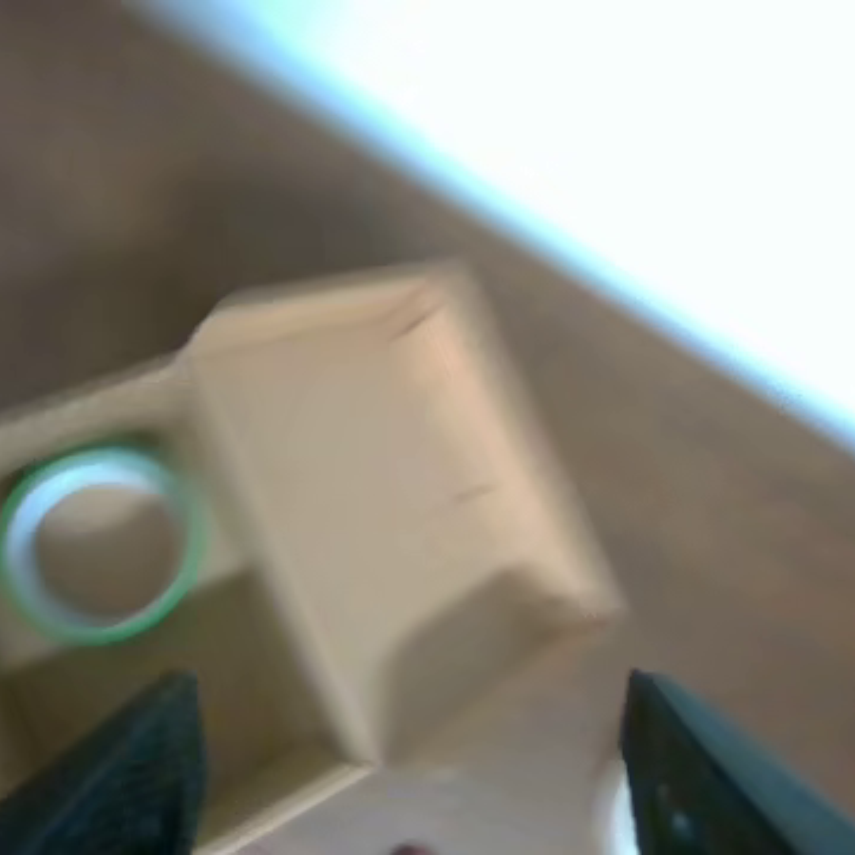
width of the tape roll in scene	9.9 cm
